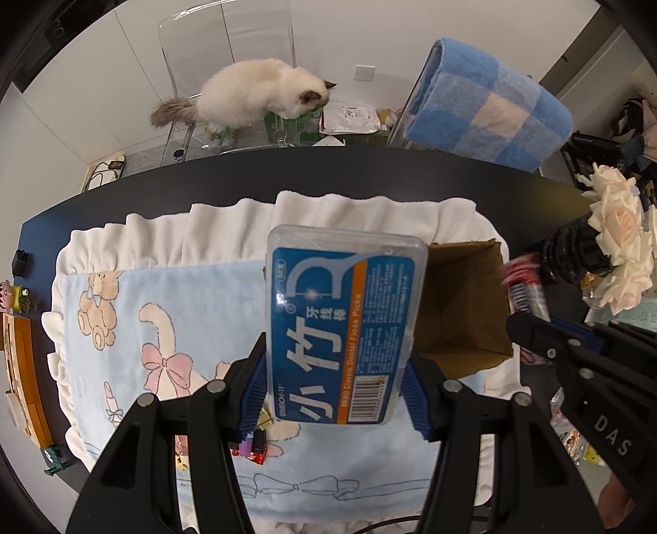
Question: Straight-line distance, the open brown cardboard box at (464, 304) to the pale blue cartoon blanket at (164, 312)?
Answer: 14.8 inches

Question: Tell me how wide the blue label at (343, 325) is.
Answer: 1.8 inches

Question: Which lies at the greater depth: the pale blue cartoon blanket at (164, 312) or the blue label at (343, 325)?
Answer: the pale blue cartoon blanket

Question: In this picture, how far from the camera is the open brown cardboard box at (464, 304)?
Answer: 9.8 inches

